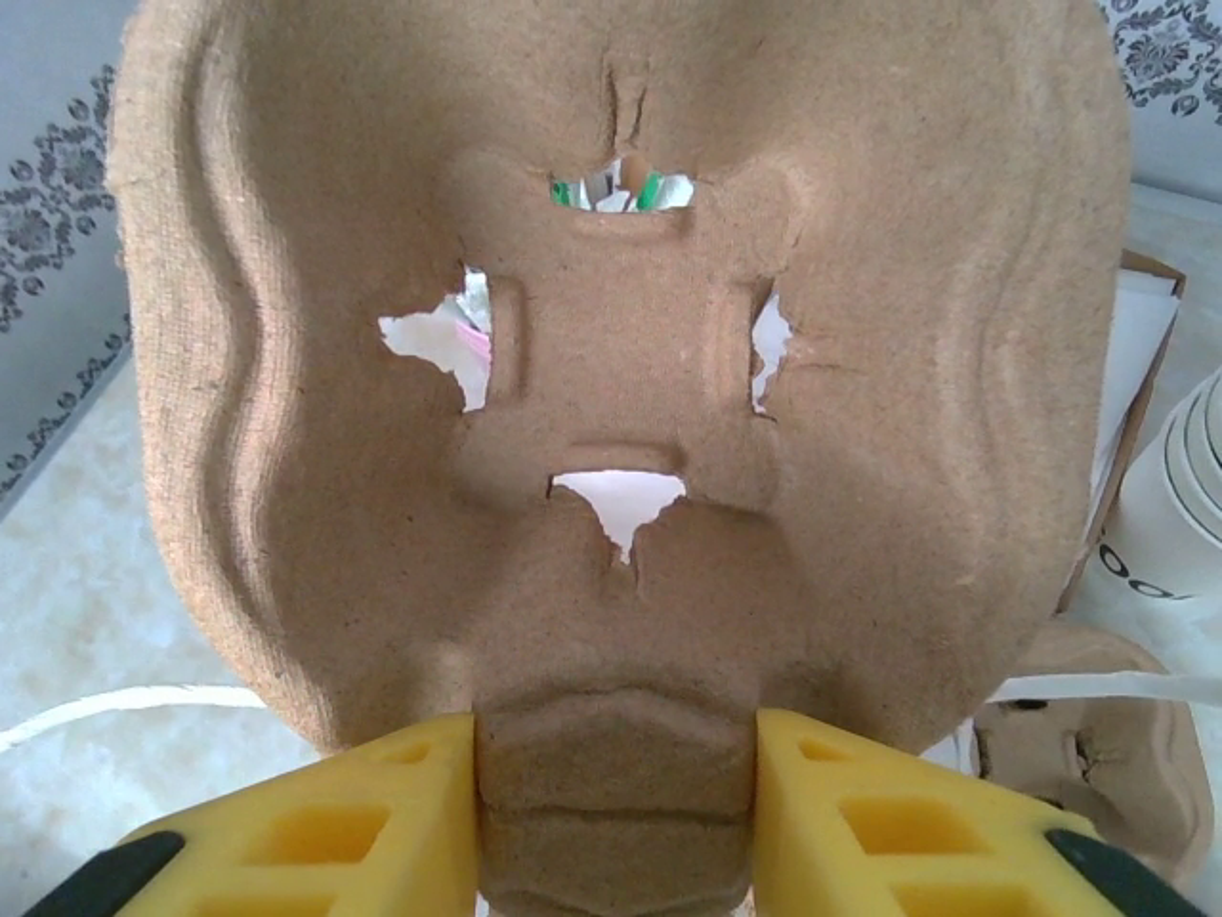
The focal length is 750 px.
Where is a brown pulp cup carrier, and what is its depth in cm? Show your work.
Pixel: (905, 167)
Edge pixels: (146, 457), (1091, 457)
Size in pixels = 1091 − 146 = 945 px
Physical size ≈ 10.2 cm
Distance = focal length × physical size / size in pixels = 750 × 10.2 / 945 = 8.1 cm
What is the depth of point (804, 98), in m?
0.092
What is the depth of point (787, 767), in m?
0.076
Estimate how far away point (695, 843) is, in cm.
8.7
